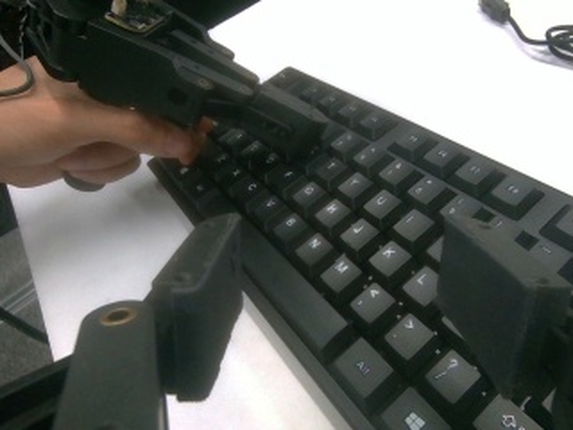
Query: what depth is the spot at pixel [364, 110] at
In meters, please. Return JSON.
Result: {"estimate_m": 0.228}
Query: how far away is the spot at pixel [262, 275] from the camera in this shot
In meters, please. Return JSON.
Result: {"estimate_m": 0.178}
Query: Checking: how far is the spot at pixel [262, 275] from the spot at pixel [330, 183] in meters? Return JSON.
Result: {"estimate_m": 0.059}
Query: Is the spot at pixel [464, 180] more in the foreground than the spot at pixel [405, 31]? Return JSON.
Result: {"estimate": true}
